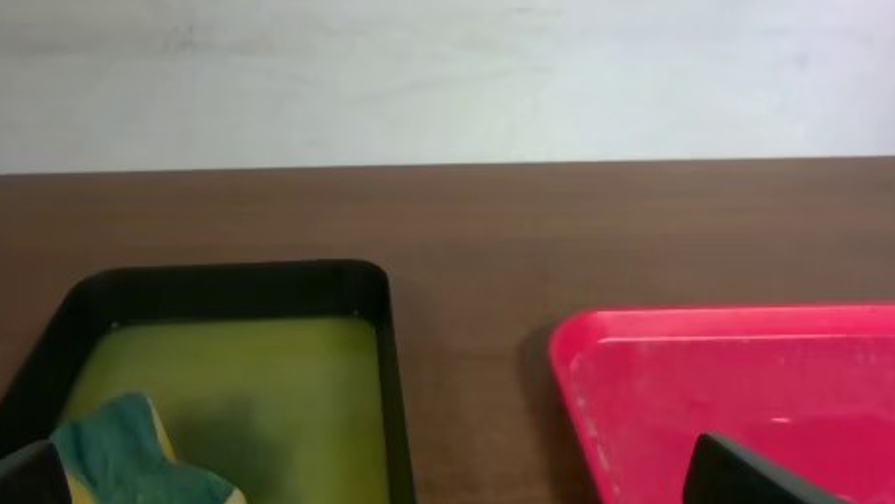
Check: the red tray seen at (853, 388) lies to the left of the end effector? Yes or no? No
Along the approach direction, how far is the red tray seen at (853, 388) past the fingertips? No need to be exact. Along the tool axis, the red tray seen at (853, 388) sits beyond the tool tip by 8 inches.
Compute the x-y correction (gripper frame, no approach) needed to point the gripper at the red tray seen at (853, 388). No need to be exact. The sideways and vertical offset from the gripper's axis to the red tray seen at (853, 388) is 10 inches to the right and 6 inches down.
